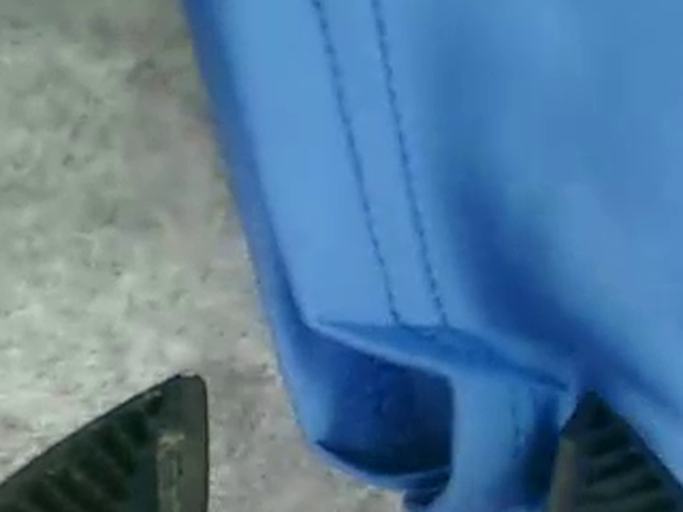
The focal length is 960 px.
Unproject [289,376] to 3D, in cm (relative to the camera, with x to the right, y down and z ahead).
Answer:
(-0.6, 1.5, 11.7)

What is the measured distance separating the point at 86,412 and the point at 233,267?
30 mm

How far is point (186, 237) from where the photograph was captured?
11.9cm

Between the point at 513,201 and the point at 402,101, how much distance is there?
20mm

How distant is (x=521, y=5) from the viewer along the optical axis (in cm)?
10.9

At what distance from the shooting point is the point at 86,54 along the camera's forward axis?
10.7 centimetres

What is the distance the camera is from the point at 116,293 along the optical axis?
0.398 ft

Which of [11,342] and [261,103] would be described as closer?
[261,103]

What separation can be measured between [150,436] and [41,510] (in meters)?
0.020

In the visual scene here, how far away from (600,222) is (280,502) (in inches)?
2.33

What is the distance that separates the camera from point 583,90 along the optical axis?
11.4 centimetres

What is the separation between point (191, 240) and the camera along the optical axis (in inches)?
4.68

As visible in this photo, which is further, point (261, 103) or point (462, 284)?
point (462, 284)

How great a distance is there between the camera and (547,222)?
0.120m

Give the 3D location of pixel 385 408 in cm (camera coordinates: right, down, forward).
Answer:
(0.6, 1.9, 12.3)

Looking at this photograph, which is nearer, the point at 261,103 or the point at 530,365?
the point at 261,103

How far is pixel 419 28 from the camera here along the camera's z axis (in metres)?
0.108

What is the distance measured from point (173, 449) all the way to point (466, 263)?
0.142ft

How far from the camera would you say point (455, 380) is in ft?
0.373

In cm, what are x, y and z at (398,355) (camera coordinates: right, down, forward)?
(0.7, 1.2, 11.2)

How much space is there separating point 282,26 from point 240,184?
19 mm
